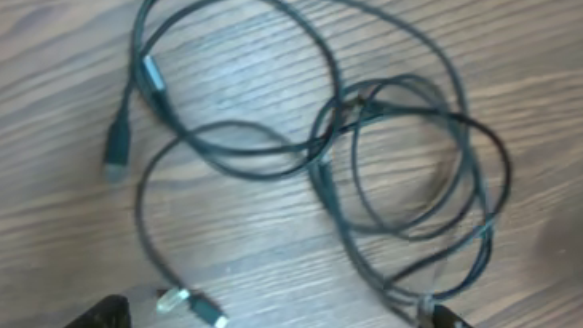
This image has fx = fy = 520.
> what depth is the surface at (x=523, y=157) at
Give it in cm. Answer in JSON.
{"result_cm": 40}
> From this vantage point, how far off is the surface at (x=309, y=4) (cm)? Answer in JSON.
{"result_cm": 36}
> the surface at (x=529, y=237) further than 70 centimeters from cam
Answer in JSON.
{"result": false}
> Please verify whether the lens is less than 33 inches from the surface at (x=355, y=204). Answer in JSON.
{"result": true}
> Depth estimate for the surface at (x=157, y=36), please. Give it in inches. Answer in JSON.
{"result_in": 13}
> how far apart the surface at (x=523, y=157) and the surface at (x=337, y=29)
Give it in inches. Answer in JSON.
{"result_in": 7}
